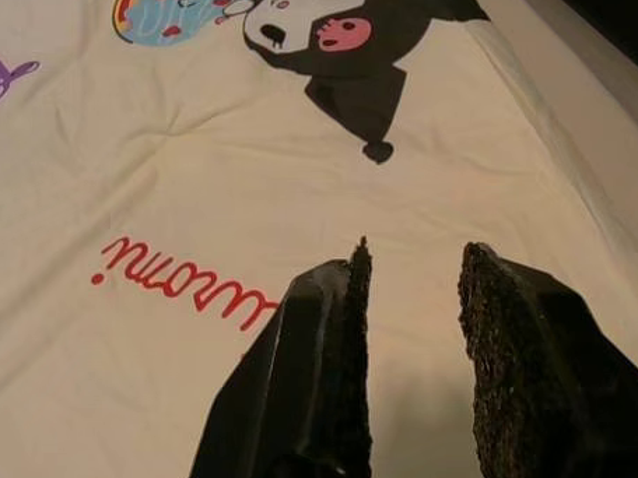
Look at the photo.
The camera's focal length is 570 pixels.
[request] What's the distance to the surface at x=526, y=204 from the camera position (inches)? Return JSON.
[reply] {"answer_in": 10.6}
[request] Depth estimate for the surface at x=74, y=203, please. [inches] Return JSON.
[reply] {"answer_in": 12.5}
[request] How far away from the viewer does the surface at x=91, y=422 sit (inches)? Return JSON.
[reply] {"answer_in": 10.0}
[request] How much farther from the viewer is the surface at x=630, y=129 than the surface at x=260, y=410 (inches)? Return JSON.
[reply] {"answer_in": 11.1}
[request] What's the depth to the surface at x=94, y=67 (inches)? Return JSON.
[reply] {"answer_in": 14.6}
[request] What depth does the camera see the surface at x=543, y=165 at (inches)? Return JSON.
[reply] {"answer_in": 10.9}
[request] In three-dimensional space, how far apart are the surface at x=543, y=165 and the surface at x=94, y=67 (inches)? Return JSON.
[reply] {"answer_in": 11.1}
